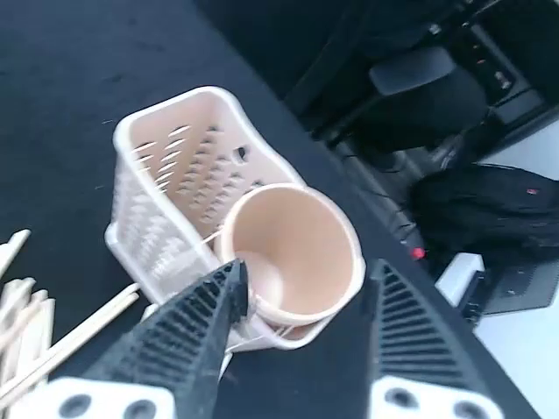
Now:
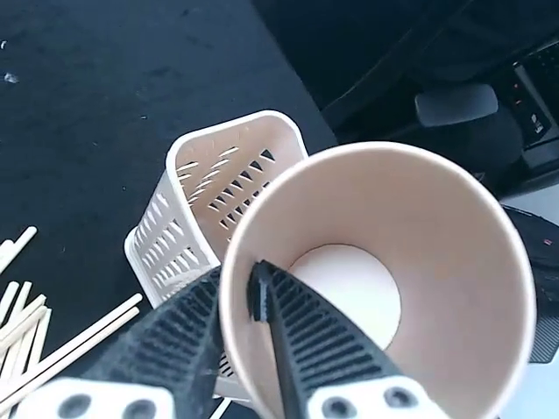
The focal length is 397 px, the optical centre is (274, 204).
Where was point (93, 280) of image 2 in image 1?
[87, 270]
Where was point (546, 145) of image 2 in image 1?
[515, 100]
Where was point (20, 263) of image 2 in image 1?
[20, 262]
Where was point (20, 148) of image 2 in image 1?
[3, 165]
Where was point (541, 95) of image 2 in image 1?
[502, 51]
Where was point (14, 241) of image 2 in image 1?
[11, 246]
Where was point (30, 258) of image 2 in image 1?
[27, 258]
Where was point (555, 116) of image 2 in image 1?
[521, 69]
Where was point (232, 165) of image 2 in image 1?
[188, 144]
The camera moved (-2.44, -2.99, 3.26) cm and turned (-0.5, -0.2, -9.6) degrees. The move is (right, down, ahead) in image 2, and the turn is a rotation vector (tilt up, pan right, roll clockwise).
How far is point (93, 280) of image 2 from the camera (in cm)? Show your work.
Match in image 1: (87, 270)
Lens distortion: small
Corrected for the turn = (87, 270) rotated by (0.5, 0.2, 9.6) degrees = (81, 234)
Disparity in y = 234 - 280 = -46 px
Pixels from centre = 234 - 204 = 30 px
Depth = (focal length * move down - pixels from centre * move ahead) / disparity = (397 * (-2.99) - 30 * 3.26) / (-46) = (-1187.03 - 97.8) / (-46) = -1284.83 / (-46) = 27.9 cm
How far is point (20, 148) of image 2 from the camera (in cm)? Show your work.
Match in image 1: (3, 165)
Lens distortion: small
Corrected for the turn = (3, 165) rotated by (0.5, 0.2, 9.6) degrees = (15, 117)
Disparity in y = 117 - 148 = -31 px
Pixels from centre = 117 - 204 = -87 px
Depth = (focal length * move down - pixels from centre * move ahead) / disparity = (397 * (-2.99) - (-87) * 3.26) / (-31) = (-1187.03 - (-283.62)) / (-31) = -903.41 / (-31) = 29.1 cm
